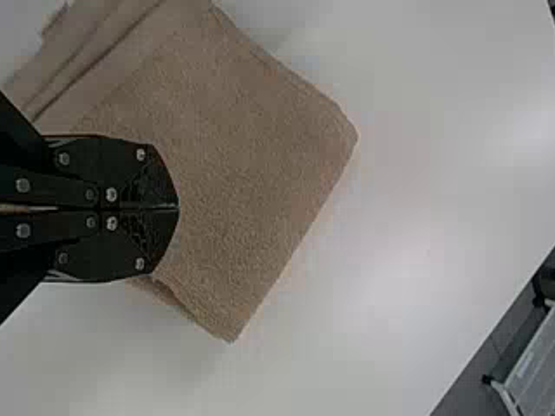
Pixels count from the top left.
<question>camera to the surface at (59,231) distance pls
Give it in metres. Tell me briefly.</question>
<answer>Somewhere near 0.133 metres.</answer>
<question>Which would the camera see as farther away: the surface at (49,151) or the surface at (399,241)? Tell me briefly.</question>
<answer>It's the surface at (399,241).</answer>
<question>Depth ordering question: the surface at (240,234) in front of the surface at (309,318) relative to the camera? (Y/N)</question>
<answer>Y</answer>
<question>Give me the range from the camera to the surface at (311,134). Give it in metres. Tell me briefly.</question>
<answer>Looks like 0.262 metres.</answer>
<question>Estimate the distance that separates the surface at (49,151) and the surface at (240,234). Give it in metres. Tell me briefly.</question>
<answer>Around 0.123 metres.</answer>
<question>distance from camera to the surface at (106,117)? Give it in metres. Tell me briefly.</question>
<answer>It's roughly 0.231 metres from the lens.</answer>
